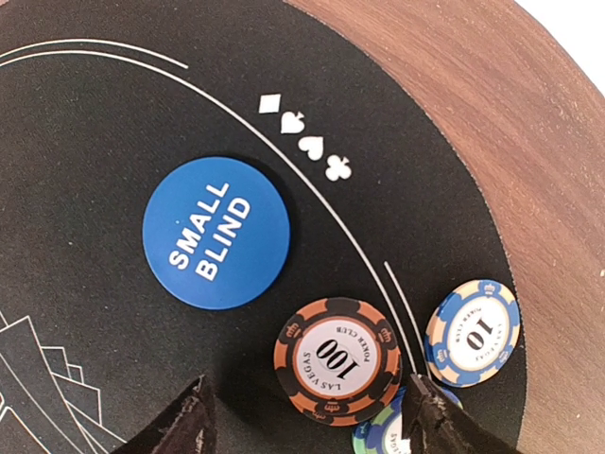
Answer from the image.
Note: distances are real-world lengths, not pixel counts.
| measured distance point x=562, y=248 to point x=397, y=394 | 10.1 centimetres |
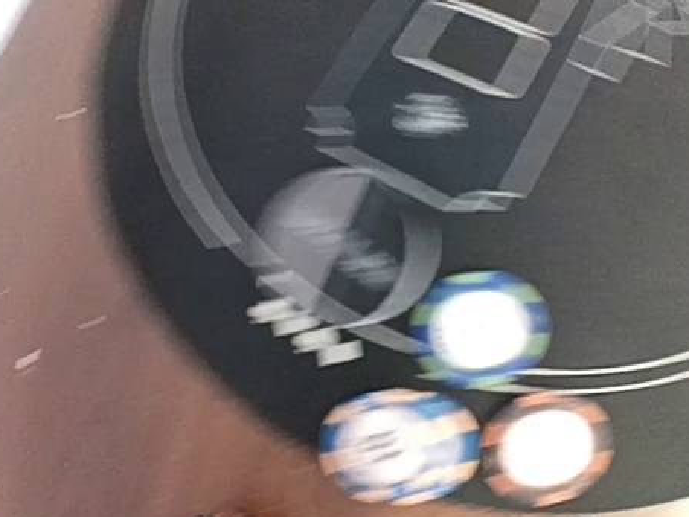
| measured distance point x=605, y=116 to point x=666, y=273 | 6.4 centimetres |
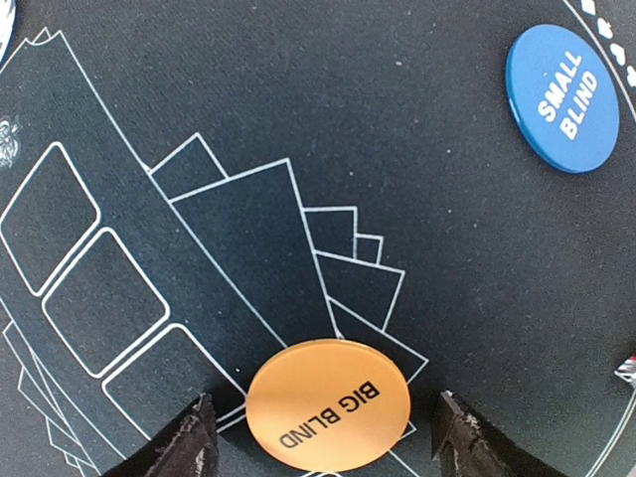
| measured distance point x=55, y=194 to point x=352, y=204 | 9.3 centimetres |
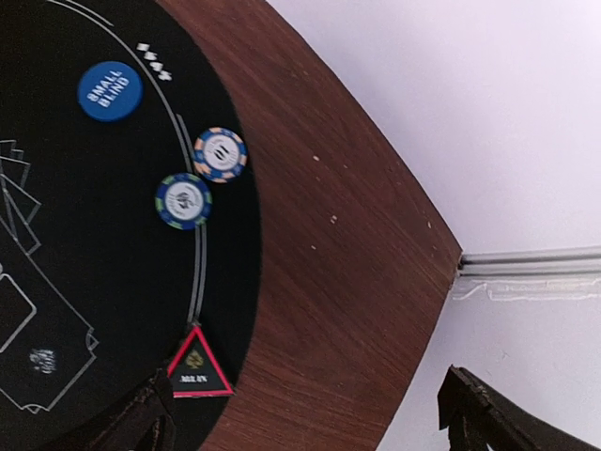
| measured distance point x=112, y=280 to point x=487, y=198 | 40.3 centimetres |
